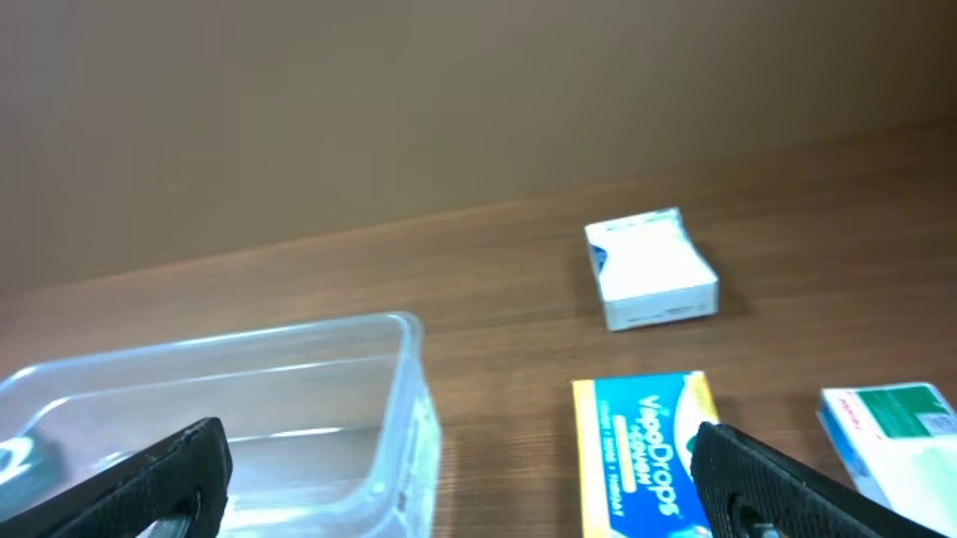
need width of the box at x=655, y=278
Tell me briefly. I'd estimate 8.0 centimeters.
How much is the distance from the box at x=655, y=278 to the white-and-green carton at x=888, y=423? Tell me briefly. It comes to 15.9 centimeters.
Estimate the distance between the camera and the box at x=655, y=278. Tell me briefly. 36.8 centimeters, roughly.
